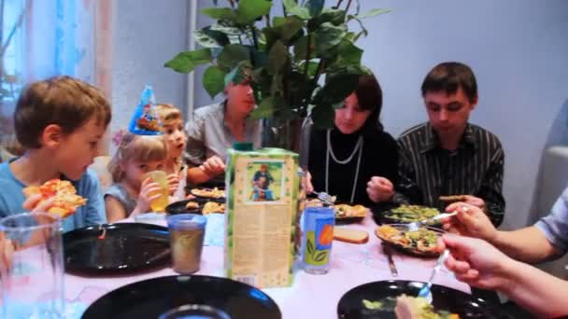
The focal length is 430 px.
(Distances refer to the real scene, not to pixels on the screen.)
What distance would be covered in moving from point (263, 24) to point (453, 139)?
4.66 feet

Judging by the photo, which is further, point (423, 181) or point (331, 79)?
point (423, 181)

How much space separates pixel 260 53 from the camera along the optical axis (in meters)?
0.94

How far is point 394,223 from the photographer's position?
1.30 metres

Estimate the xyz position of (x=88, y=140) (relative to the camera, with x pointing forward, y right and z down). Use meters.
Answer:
(1.33, -0.61, -0.06)

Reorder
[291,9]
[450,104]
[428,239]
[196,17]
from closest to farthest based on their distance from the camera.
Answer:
[291,9] < [428,239] < [450,104] < [196,17]

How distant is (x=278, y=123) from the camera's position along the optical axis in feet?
3.17

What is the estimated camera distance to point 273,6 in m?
0.92

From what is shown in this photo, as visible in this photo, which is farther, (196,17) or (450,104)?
(196,17)

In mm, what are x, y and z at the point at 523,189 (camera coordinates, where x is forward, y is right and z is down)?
(2502, 1395, 177)

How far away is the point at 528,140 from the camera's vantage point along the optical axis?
2447 mm

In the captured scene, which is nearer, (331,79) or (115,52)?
(331,79)

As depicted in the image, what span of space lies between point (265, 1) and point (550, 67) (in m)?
2.12

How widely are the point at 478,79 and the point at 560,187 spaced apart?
73 centimetres

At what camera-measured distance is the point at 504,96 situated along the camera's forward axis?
2.45 meters

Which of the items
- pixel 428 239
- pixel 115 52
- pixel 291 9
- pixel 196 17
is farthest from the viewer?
pixel 196 17

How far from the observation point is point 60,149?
1288 millimetres

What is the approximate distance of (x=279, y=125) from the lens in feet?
3.17

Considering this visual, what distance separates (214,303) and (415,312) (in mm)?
361

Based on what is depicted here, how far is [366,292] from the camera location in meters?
0.83

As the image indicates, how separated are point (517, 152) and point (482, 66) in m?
0.53

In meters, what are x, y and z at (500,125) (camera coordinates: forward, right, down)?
(2.47, 1.25, -0.20)

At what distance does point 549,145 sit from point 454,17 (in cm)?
90
